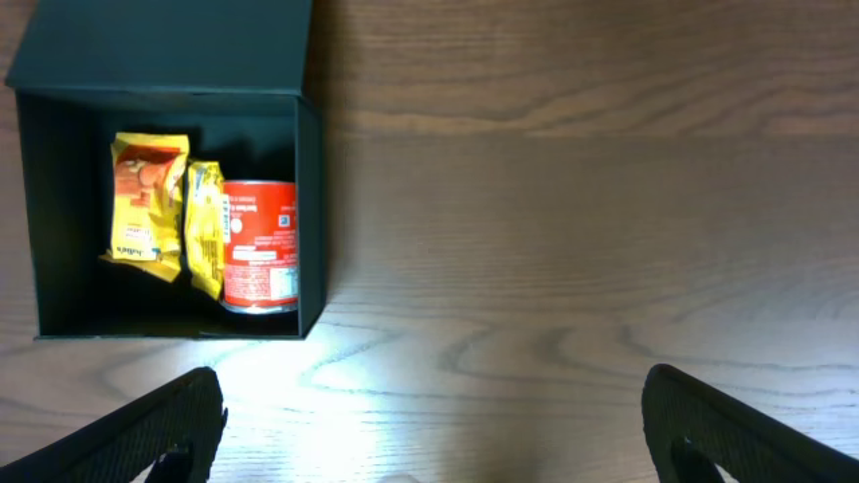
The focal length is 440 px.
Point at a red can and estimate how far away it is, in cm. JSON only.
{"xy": [261, 236], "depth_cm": 33.3}
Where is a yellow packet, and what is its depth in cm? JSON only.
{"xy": [204, 213], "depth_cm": 35.0}
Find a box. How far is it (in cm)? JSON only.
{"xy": [144, 66], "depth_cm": 29.8}
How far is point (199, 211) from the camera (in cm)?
34.9
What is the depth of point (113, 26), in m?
0.308
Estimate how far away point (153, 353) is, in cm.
40.6
